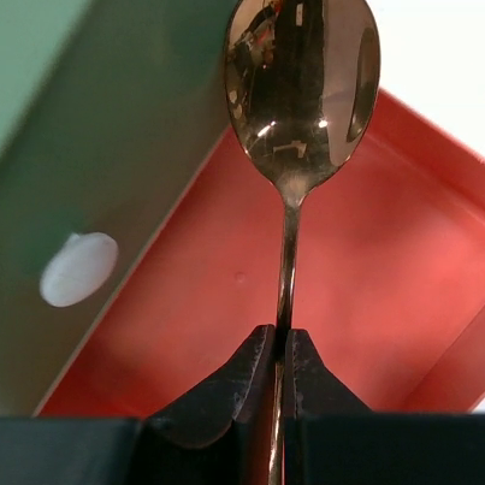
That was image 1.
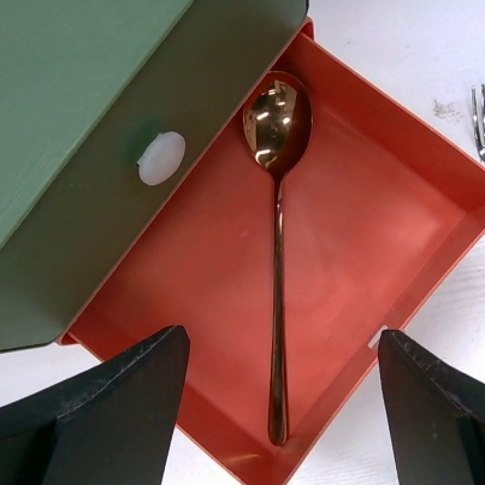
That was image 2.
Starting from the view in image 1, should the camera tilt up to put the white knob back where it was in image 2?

No

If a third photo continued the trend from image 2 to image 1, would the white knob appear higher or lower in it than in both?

Lower

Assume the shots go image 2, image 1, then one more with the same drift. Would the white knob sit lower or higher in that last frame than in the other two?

Lower

